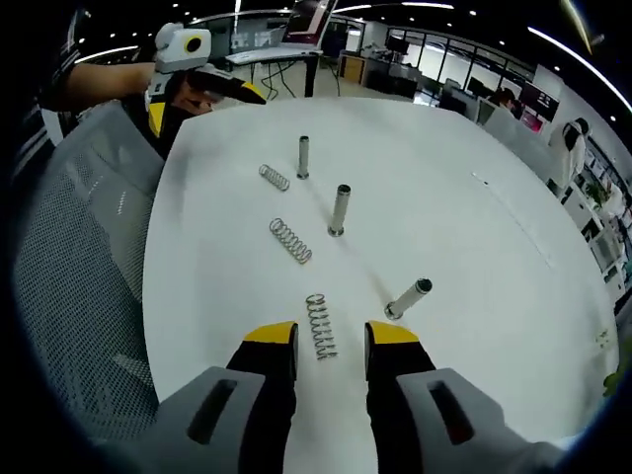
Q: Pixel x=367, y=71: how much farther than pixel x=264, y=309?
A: approx. 3523 millimeters
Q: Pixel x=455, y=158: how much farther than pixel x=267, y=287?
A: approx. 221 millimeters
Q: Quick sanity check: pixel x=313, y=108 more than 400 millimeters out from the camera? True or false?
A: true
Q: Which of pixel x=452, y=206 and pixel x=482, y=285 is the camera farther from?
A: pixel x=452, y=206
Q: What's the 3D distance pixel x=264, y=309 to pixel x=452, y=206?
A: approx. 284 millimeters
